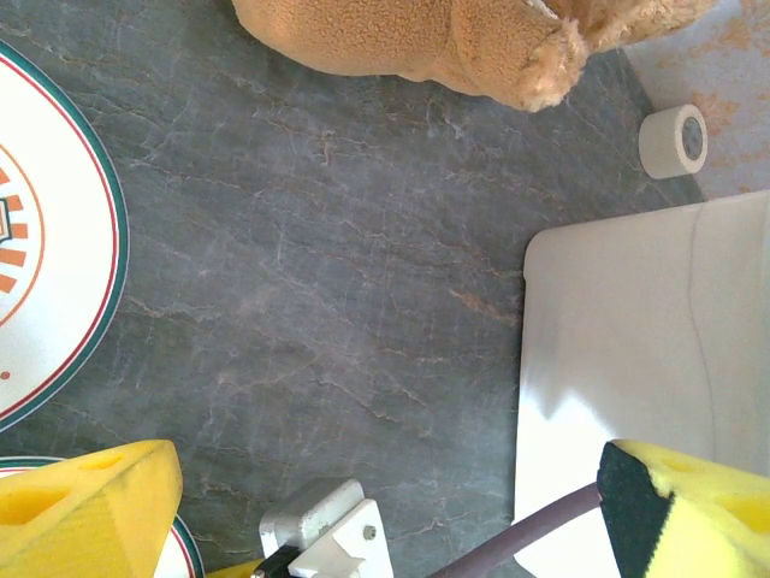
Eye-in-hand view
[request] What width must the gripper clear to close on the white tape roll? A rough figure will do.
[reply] About 3 inches
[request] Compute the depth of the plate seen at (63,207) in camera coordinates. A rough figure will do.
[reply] About 8 inches
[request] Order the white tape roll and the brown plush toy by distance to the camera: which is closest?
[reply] The brown plush toy
